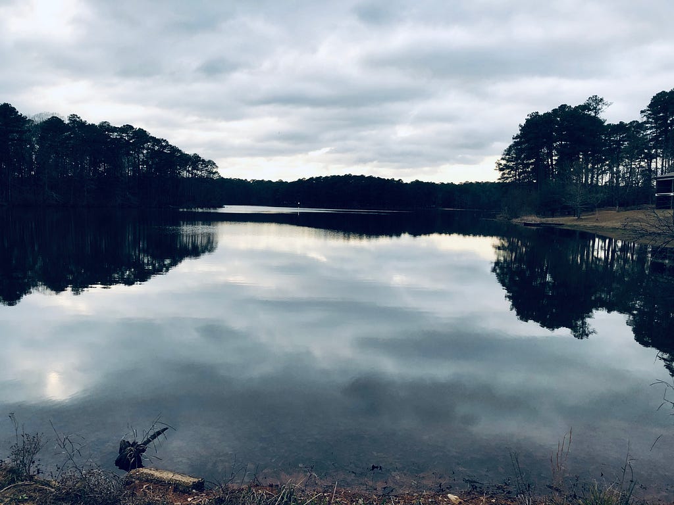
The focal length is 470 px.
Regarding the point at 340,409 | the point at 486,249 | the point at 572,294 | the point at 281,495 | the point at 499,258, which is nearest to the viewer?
the point at 281,495

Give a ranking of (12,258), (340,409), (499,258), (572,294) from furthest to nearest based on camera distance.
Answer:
(499,258) → (12,258) → (572,294) → (340,409)

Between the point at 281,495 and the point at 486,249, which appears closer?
the point at 281,495

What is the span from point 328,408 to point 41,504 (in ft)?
17.1

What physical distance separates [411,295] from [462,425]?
1305 cm

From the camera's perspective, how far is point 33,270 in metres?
25.6

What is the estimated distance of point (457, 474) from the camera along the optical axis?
748 cm

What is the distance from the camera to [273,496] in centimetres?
608

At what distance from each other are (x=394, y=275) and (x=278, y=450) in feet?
66.4

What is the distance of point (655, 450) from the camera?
8.40 meters

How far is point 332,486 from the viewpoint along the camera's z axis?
7.04 metres

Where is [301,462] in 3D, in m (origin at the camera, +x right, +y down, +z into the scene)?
(-0.58, 3.42, 7.70)

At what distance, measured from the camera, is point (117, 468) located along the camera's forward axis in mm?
7363

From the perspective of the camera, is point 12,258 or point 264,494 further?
point 12,258

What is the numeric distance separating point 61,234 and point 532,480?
47.5 meters

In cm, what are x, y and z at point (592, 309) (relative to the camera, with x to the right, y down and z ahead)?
(1070, 238, 1981)

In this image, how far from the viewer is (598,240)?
49.8m

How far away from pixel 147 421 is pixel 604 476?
8015 millimetres

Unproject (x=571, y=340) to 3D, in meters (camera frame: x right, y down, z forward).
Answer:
(7.60, 2.87, 15.34)

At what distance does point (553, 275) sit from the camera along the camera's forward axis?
2777 cm

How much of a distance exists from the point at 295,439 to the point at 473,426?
344cm

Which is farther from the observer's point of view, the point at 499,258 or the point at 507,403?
the point at 499,258

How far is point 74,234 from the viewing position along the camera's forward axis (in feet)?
148
